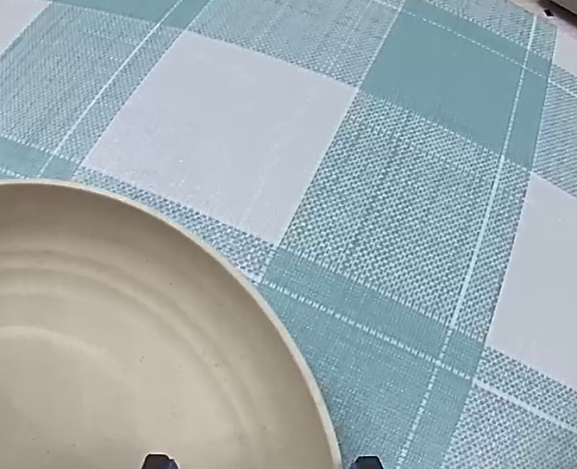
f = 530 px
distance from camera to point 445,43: 21.7 centimetres.
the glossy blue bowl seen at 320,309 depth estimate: Not in frame.
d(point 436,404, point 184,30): 17.3 centimetres.
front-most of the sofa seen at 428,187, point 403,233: Not visible.
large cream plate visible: Yes.
